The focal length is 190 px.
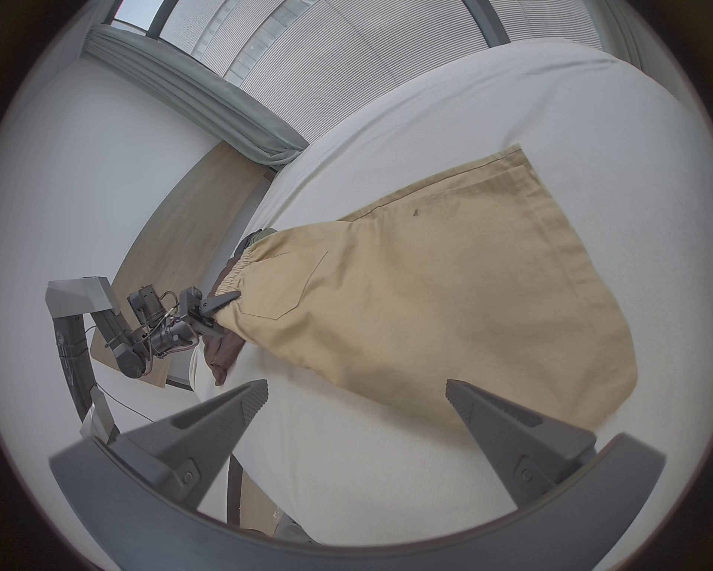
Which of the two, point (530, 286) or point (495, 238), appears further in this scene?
point (495, 238)

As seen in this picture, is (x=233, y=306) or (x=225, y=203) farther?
(x=225, y=203)

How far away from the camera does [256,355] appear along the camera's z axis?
0.33 metres

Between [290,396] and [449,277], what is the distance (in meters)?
0.24

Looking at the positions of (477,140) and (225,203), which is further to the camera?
(225,203)

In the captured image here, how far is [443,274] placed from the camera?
0.16 metres

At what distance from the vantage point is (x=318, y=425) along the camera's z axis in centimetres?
18.0

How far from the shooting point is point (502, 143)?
17.7 cm

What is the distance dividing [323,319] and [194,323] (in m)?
0.23

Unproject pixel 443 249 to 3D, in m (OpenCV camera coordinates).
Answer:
(0.084, -0.035, 0.173)

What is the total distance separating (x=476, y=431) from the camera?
61 millimetres

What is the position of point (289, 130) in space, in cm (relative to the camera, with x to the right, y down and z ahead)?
(-42.4, -100.0, 99.3)

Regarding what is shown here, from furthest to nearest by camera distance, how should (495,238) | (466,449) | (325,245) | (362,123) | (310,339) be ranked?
(362,123)
(325,245)
(310,339)
(495,238)
(466,449)

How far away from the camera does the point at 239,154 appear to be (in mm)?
1024

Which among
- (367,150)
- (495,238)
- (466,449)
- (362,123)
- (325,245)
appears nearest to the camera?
(466,449)

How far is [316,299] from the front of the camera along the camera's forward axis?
0.21 meters

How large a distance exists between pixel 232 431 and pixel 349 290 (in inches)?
6.40

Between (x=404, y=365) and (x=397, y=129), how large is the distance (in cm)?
49.6

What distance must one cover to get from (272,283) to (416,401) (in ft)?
0.74

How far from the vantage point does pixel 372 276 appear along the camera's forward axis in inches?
7.99

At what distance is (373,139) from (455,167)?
331 mm

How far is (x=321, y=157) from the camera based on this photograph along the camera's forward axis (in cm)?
67.2

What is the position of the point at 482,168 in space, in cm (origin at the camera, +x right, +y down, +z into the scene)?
(14.9, -13.8, 17.8)
